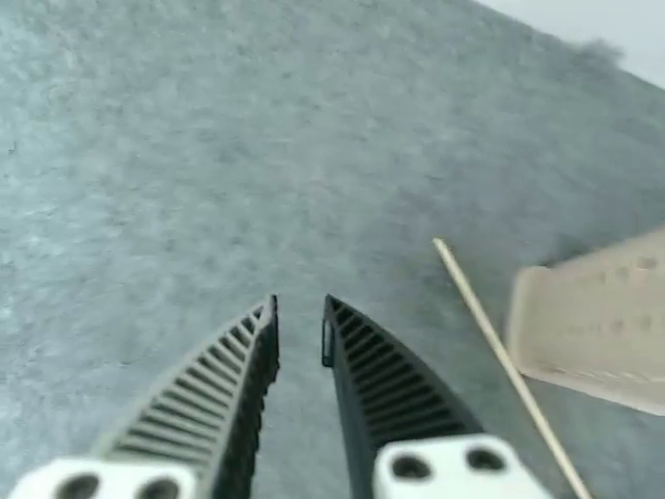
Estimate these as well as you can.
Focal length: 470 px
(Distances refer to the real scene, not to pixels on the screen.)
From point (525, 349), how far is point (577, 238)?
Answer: That's roughly 9.6 cm.
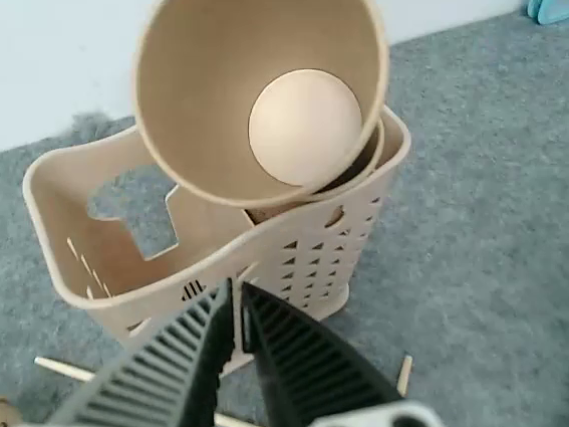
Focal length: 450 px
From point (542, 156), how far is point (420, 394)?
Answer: That's roughly 20.8 cm.
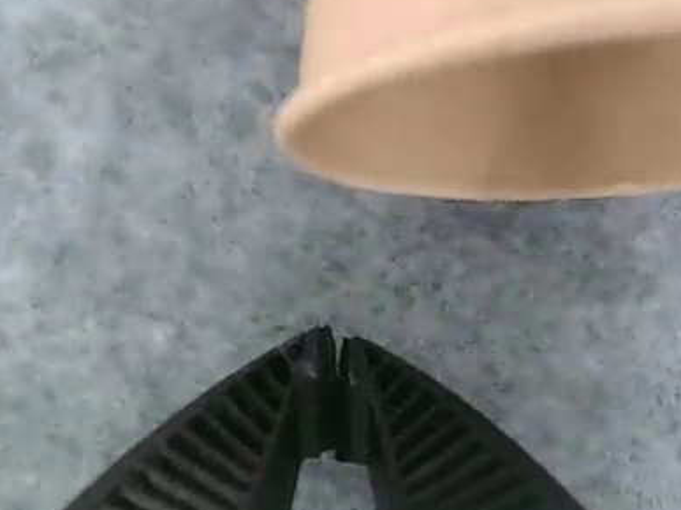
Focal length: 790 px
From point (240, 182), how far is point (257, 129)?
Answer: That's roughly 0.9 cm.
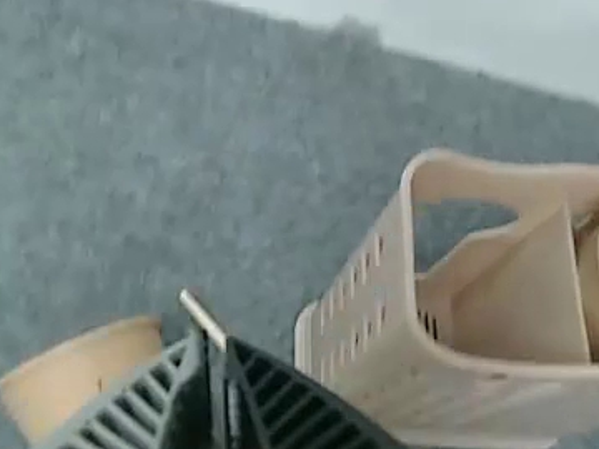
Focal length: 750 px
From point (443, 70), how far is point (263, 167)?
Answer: That's roughly 14.0 cm.
